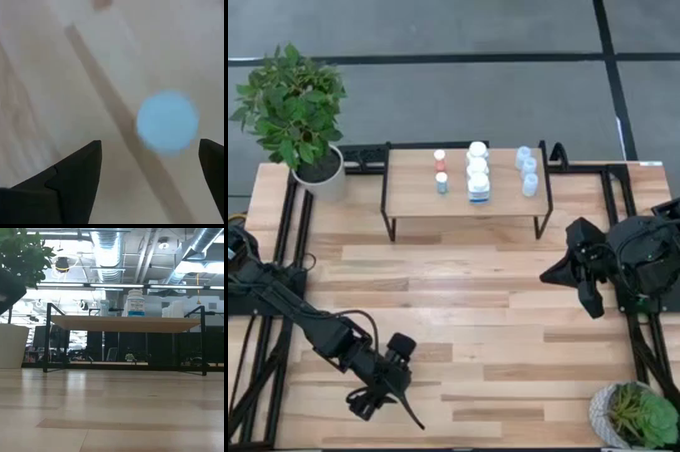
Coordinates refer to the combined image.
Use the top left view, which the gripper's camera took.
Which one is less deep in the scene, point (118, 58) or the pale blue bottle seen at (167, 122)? the pale blue bottle seen at (167, 122)
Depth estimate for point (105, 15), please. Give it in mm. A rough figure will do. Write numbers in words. one hundred sixty millimetres
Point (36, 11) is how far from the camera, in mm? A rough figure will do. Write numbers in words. one hundred sixty-three millimetres
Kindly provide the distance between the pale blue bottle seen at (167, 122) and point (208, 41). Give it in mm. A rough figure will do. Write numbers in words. one hundred six millimetres
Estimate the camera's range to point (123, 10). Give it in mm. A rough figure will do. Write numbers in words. one hundred sixty millimetres
